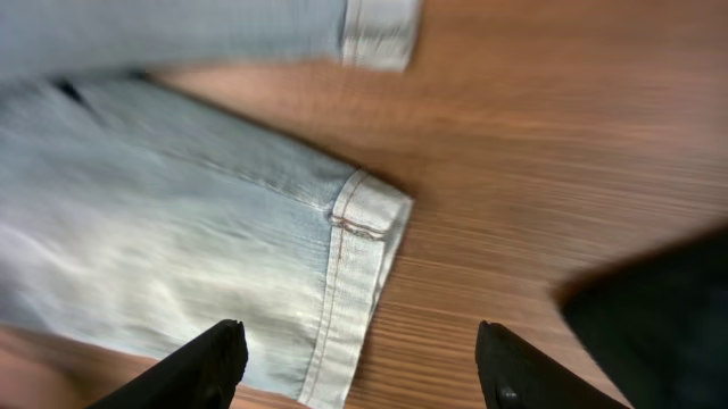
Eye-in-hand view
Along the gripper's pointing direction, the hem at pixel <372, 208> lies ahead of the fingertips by 13.2 centimeters.
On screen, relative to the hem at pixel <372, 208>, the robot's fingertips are lower.
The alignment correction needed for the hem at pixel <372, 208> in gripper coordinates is 0.6 centimeters to the right and 2.5 centimeters down.
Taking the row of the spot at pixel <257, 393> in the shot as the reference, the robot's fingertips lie above it.
